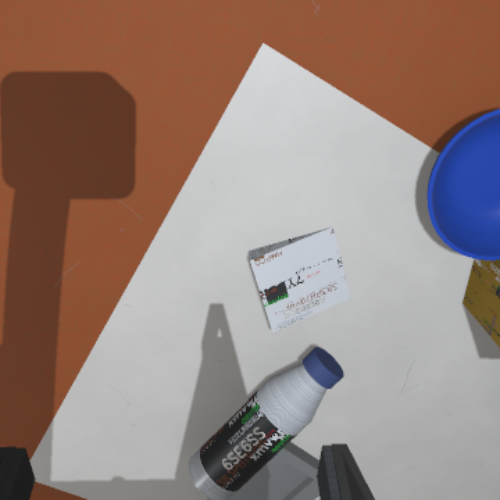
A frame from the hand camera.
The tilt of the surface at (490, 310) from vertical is 0°.
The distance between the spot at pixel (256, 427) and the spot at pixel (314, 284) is 11.6 cm.
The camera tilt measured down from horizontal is 66°.
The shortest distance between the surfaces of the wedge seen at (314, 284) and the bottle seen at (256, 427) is 2.4 cm.
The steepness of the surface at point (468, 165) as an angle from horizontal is 0°.
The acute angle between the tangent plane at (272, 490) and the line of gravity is 90°.
